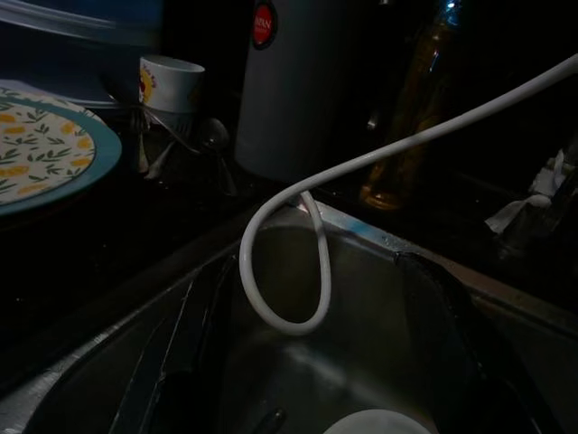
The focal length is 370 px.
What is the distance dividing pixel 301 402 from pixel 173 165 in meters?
0.313

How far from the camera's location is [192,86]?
0.482 metres

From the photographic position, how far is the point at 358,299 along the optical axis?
16.97 inches

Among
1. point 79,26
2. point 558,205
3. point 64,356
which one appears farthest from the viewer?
point 79,26

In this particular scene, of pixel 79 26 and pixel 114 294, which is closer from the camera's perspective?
pixel 114 294

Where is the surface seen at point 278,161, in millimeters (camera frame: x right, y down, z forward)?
(-11, -56, 418)

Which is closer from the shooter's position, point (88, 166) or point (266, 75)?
point (88, 166)

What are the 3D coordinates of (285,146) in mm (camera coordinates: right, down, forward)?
(-3, -71, 410)

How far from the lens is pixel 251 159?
428mm

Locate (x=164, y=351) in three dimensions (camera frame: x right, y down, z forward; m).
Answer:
(-0.023, 0.027, 0.069)

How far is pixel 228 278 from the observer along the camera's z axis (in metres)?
0.094

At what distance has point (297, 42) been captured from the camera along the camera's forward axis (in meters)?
0.357

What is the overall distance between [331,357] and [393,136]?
0.285 m

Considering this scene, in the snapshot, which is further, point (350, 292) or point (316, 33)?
point (350, 292)

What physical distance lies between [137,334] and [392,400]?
0.334 metres

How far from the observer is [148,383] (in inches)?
2.48

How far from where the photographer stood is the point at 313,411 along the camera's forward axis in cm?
42.7

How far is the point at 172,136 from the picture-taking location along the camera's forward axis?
1.536 ft

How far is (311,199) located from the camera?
0.424 m

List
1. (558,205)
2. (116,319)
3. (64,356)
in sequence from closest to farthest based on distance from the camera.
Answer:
1. (64,356)
2. (116,319)
3. (558,205)

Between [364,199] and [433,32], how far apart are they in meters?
0.188

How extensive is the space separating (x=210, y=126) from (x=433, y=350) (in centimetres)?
46.4

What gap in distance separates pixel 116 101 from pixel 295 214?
0.281m
